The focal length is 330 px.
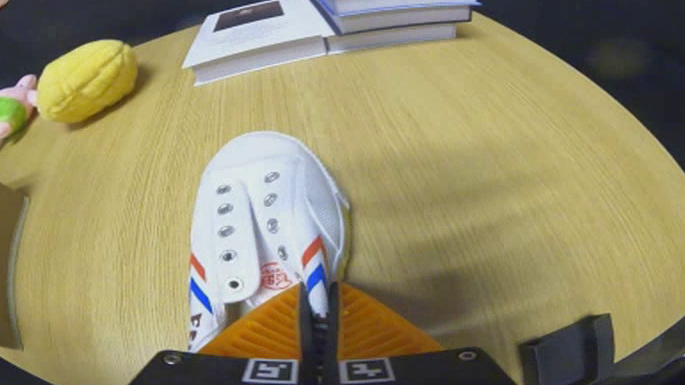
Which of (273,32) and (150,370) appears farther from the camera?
(273,32)

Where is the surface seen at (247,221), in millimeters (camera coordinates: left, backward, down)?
(47, -157, 17)

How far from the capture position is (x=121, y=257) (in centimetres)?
20.6

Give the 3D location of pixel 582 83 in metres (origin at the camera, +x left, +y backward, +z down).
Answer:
(-0.308, -0.310, -0.150)

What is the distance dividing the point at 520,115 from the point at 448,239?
0.565 ft

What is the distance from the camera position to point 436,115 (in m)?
0.280

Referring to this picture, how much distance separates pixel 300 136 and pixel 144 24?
0.659m

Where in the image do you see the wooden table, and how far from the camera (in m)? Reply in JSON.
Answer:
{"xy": [492, 172], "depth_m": 0.234}

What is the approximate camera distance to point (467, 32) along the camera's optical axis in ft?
1.291

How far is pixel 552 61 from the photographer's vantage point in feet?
1.121

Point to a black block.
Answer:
(570,359)

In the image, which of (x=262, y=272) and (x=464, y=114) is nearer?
(x=262, y=272)

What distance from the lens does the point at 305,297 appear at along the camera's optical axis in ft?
0.428

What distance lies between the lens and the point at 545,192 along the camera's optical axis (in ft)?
0.713

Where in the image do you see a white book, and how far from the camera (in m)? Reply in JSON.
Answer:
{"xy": [257, 34], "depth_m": 0.365}

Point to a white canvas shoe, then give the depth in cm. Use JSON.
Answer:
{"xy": [262, 202], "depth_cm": 16.7}

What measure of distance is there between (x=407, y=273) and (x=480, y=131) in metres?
0.159

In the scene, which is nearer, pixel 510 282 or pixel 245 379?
pixel 245 379

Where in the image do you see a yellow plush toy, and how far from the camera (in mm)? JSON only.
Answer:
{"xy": [87, 80], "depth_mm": 278}

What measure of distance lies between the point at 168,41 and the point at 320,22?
1.013 feet

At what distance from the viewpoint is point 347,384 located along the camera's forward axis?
6.7cm

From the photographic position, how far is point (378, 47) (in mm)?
370
